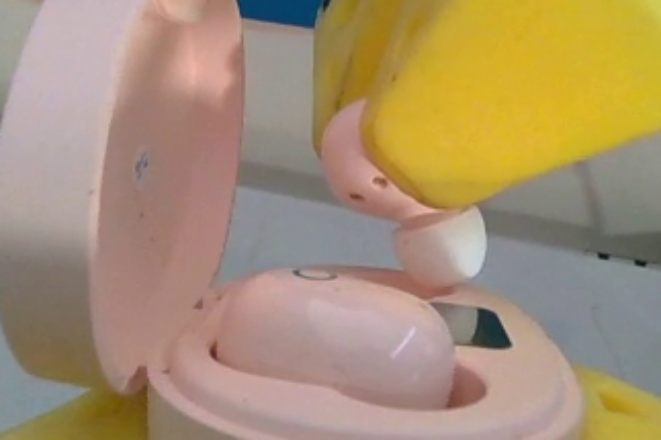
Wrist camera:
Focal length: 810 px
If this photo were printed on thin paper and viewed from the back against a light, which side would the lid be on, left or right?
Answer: right
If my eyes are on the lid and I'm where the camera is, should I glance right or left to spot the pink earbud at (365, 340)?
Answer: right
